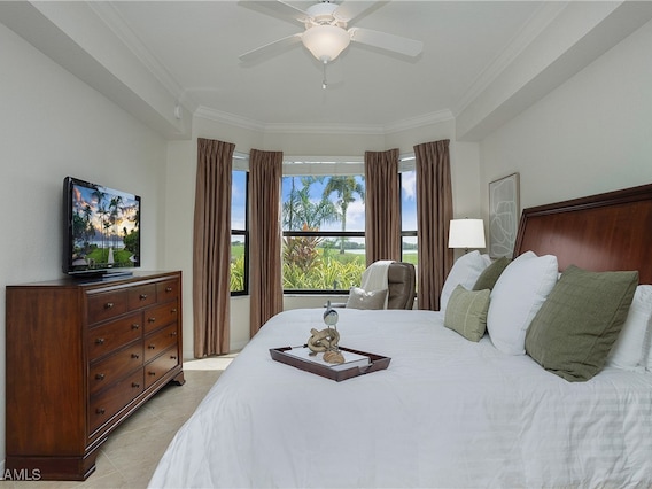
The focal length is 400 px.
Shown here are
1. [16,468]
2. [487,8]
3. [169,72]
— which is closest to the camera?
[16,468]

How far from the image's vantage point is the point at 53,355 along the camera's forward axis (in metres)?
2.07

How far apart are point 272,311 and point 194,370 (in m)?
1.10

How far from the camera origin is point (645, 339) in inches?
62.3

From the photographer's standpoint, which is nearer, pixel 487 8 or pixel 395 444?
pixel 395 444

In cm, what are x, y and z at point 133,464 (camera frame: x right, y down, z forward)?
(-107, 122, 221)

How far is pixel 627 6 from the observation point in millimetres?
1943

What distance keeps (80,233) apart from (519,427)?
2.55 m

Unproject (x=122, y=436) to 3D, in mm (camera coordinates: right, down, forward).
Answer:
(-1288, 1215, 2525)

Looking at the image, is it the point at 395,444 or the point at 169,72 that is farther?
the point at 169,72

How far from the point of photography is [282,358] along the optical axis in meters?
1.65

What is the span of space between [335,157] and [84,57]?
286 cm

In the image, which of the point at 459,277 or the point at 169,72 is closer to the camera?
the point at 459,277

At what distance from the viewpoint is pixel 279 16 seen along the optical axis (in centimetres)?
237

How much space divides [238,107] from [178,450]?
145 inches

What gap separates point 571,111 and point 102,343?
334cm

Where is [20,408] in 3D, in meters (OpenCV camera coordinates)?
(-1.59, 0.85, 2.07)

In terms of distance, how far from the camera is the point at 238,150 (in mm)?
4626

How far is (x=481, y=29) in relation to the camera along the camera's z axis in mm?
2748

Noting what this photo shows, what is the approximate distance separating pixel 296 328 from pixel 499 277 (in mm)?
1220

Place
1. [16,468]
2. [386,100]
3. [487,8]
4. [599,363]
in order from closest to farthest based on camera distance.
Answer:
1. [599,363]
2. [16,468]
3. [487,8]
4. [386,100]

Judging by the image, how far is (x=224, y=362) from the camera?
4119 mm

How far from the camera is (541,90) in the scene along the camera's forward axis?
2.94 m
